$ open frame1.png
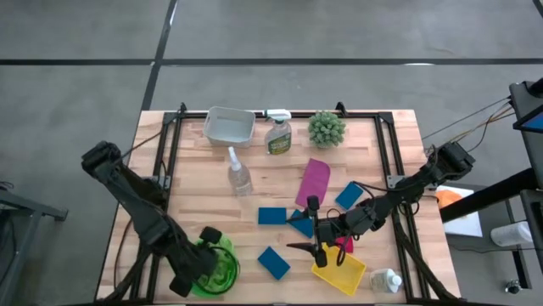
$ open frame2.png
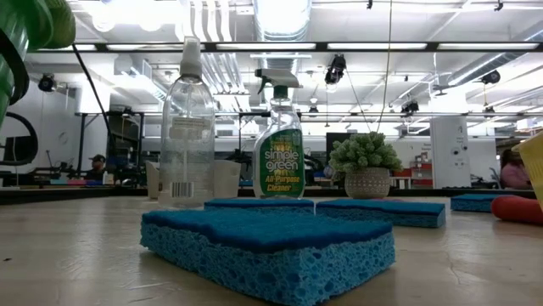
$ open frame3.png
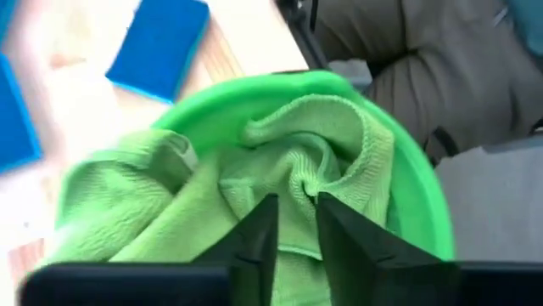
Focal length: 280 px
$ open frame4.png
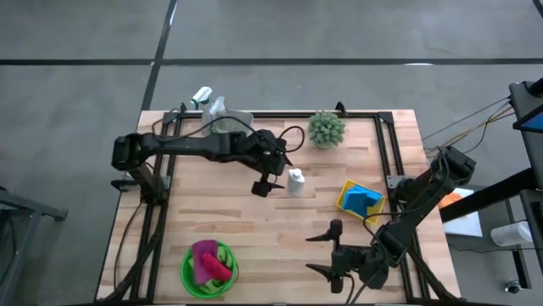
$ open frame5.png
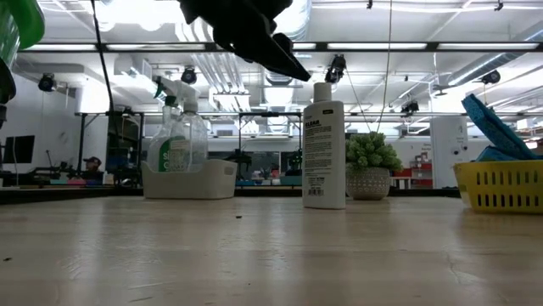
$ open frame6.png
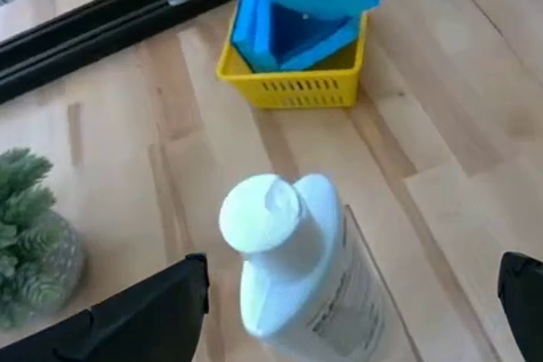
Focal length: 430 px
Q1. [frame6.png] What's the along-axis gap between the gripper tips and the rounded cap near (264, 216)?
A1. Approximately 2.4 cm.

